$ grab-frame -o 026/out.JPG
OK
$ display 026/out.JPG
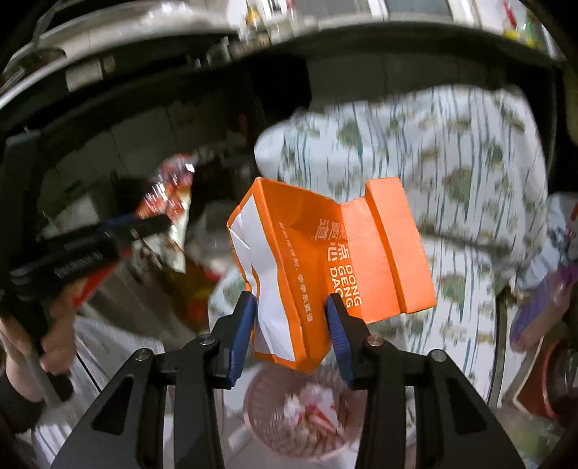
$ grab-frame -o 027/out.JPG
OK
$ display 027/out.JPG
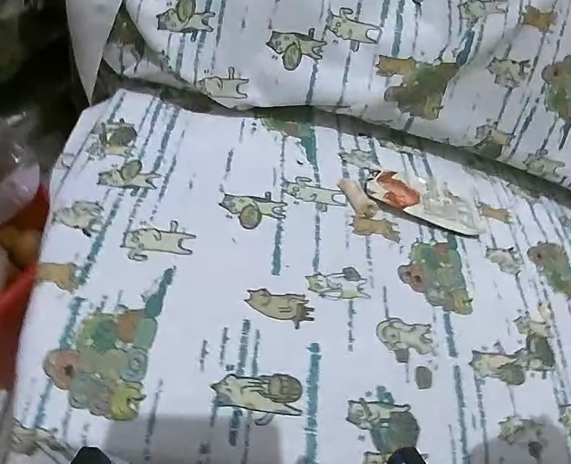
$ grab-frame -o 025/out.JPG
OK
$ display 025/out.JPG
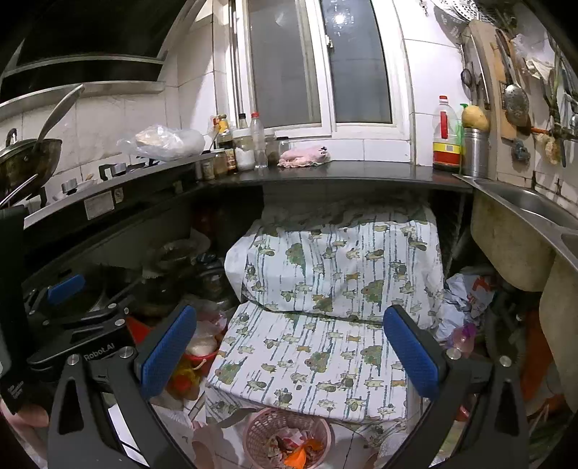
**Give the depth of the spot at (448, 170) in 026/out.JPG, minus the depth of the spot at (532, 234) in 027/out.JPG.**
-0.112m.

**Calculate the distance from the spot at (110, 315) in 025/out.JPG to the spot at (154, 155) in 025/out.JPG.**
Approx. 0.478m.

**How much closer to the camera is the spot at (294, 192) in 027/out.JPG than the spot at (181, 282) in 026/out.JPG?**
0.273m.

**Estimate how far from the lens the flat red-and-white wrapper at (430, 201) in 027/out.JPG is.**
Approx. 0.396m.

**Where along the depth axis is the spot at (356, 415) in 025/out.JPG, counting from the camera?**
Approx. 0.386m.

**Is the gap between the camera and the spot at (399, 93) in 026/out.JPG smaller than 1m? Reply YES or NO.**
YES.

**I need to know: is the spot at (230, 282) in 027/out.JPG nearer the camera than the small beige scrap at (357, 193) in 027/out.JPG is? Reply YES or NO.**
YES.

